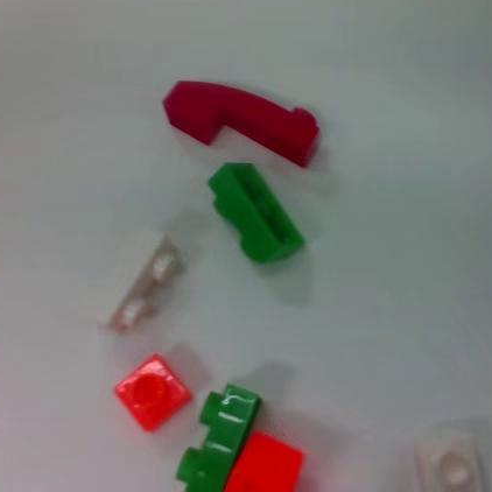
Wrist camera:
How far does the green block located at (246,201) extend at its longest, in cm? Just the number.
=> 3.3
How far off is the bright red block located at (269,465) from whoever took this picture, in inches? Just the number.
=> 7.4
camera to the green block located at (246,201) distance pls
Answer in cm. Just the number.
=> 21.2
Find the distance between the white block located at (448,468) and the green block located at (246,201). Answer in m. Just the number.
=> 0.096
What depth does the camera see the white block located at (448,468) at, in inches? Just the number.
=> 7.9
